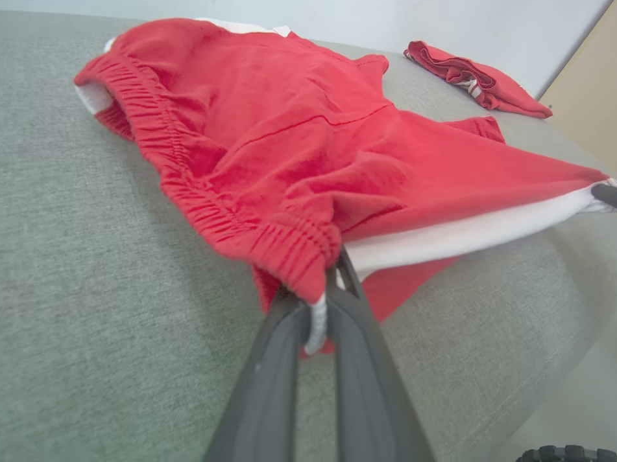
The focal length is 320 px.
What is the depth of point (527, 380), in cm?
18.0
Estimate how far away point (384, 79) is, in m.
0.38
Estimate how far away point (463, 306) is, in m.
0.19
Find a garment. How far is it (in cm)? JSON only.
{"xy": [497, 91], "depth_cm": 40.7}
